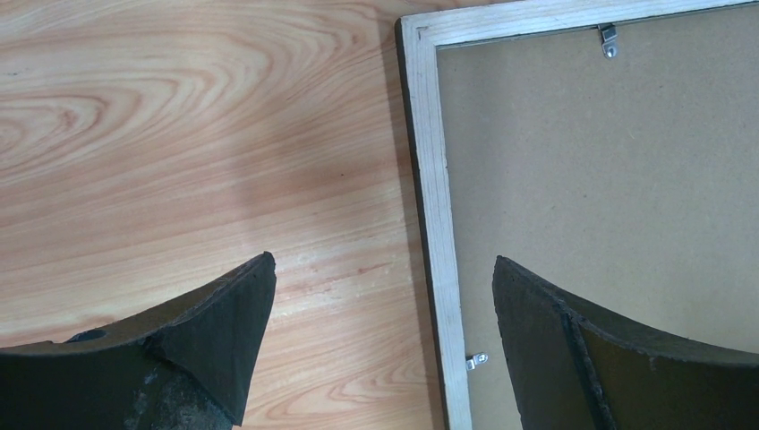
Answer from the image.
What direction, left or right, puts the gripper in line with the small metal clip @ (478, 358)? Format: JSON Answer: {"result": "right"}
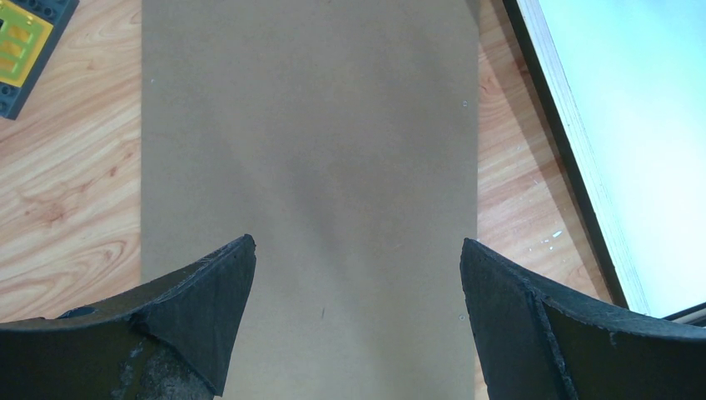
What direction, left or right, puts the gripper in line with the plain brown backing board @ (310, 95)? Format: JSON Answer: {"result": "left"}
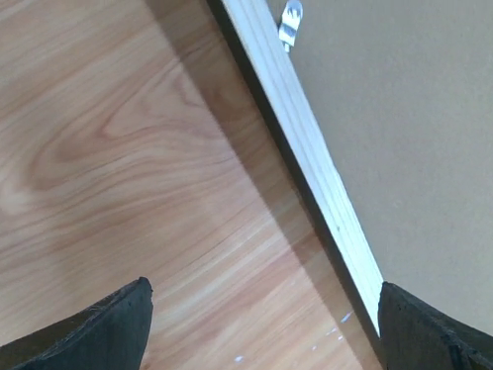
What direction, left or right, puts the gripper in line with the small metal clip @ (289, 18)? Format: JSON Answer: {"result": "right"}
